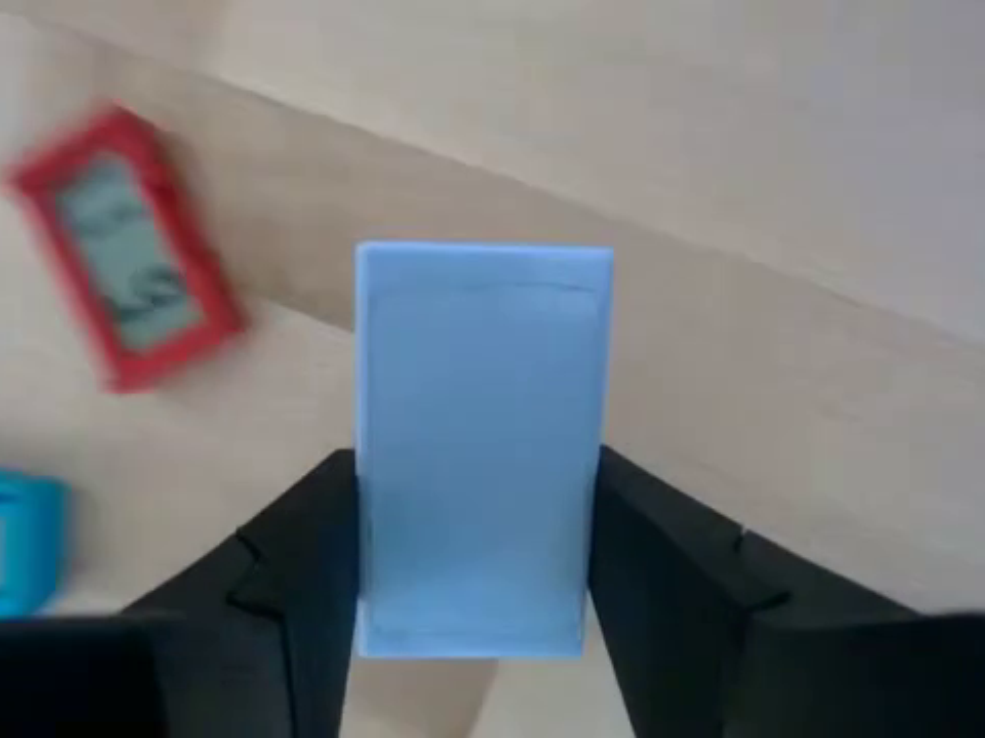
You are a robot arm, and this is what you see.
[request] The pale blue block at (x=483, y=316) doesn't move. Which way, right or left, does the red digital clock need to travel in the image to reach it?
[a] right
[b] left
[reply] [a] right
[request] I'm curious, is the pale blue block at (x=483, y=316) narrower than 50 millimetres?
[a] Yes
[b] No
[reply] [a] Yes
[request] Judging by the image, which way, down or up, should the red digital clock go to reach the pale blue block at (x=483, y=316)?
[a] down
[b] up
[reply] [a] down
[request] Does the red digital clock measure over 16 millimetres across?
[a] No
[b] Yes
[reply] [b] Yes
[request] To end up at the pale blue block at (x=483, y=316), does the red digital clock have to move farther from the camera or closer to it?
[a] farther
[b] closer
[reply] [b] closer
